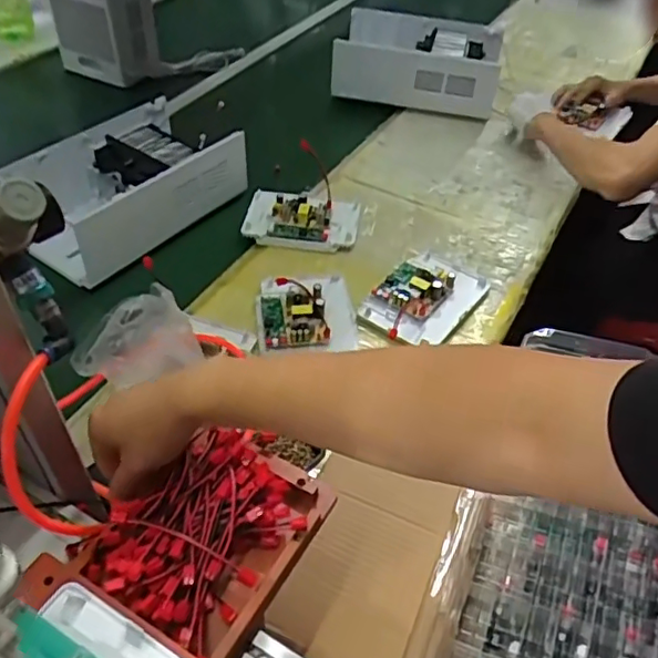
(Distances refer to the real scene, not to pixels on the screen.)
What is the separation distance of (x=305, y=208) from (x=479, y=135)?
0.480 m

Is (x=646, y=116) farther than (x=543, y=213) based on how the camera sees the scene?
Yes

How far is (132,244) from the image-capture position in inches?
37.46

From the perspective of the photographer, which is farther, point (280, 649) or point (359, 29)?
point (359, 29)

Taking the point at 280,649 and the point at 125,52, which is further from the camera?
the point at 125,52

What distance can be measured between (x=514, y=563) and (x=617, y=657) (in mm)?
93

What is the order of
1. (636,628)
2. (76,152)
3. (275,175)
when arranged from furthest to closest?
(275,175) → (76,152) → (636,628)

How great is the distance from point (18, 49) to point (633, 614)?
5.402 feet

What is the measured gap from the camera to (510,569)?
50.7 cm

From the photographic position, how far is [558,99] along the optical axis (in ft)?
4.420

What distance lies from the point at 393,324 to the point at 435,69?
0.644 m

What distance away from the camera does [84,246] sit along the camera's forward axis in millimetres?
920

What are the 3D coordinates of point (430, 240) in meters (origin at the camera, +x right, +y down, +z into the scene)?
(0.169, -0.147, 1.064)

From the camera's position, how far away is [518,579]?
0.503 m

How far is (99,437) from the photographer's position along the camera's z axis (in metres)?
0.510

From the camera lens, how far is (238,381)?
1.405ft

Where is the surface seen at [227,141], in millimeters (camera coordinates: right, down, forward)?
(-167, -309, 1055)

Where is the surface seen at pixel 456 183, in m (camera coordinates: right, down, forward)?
(0.236, -0.269, 1.181)

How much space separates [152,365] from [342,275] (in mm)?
387

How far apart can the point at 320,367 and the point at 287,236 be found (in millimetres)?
646

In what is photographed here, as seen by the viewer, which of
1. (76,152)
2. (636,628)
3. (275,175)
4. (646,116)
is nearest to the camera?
(636,628)

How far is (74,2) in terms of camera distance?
52.97 inches

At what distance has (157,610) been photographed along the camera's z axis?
0.465m
